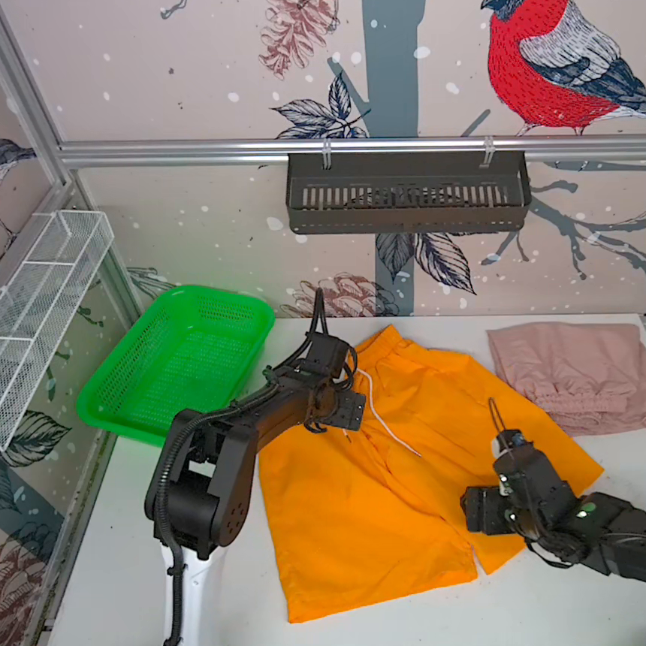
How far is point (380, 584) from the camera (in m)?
0.856
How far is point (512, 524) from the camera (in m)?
0.735
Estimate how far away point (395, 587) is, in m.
0.854
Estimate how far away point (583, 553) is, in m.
0.606
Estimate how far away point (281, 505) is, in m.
0.942
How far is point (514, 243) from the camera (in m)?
1.130
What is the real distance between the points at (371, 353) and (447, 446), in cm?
25.7
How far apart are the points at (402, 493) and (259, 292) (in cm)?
55.9
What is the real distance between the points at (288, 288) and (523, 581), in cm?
75.0
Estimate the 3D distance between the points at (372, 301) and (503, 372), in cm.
33.4
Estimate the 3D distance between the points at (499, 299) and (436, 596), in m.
0.659
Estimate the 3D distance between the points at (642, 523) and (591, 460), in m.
0.430
